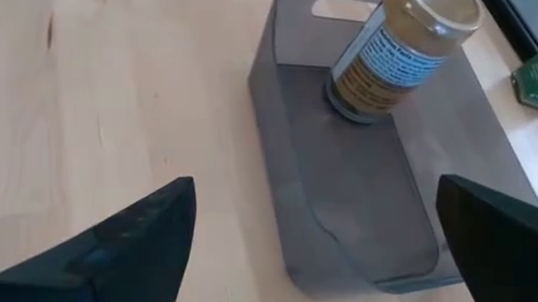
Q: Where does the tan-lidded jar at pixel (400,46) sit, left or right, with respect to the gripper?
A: That's right.
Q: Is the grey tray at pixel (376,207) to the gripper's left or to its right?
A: I'm going with right.
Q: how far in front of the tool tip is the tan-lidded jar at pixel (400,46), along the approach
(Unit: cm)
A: That'd be 15.8 centimetres.
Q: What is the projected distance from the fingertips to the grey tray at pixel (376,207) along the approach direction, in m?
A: Around 0.160 metres forward.
